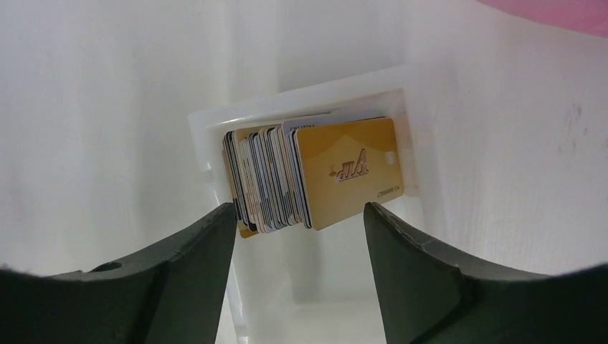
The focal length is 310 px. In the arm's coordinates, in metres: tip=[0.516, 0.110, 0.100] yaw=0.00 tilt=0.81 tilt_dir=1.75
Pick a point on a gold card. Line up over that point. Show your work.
Gold card: at (348, 168)
Where the gripper would land: (305, 201)
Gap right in the image ≈ 0.021 m
Gap up in the image ≈ 0.016 m
Image right, in the arm's axes = (cos(yaw), sin(yaw)) = (cos(0.00), sin(0.00)) = (1.000, 0.000)
Image up, in the arm's axes = (-sin(yaw), cos(yaw)) = (0.000, 1.000)
Move = gap right × image right + gap up × image up = 0.021 × (1.000, 0.000) + 0.016 × (0.000, 1.000) = (0.021, 0.016) m
New position = tip + move = (0.516, 0.110) + (0.021, 0.016) = (0.537, 0.126) m
Distance to move = √(0.021² + 0.016²) = 0.026 m
Already lined up (within 0.02 m)? 0.026 ≥ 0.02, so no
